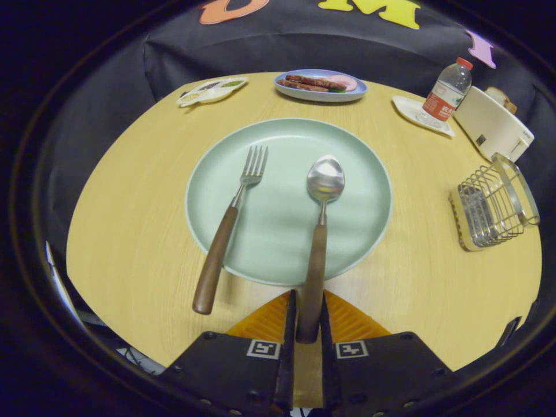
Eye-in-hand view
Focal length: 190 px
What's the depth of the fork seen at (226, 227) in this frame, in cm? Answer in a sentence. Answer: The depth of the fork seen at (226, 227) is 14.9 cm.
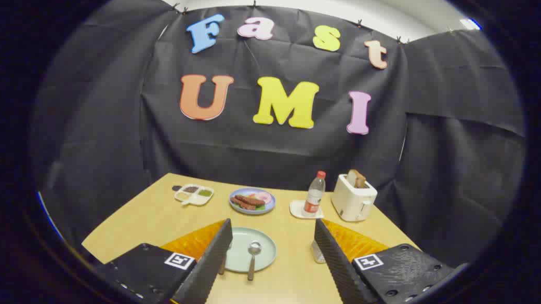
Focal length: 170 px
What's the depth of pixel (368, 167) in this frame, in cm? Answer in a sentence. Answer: The depth of pixel (368, 167) is 96.3 cm.
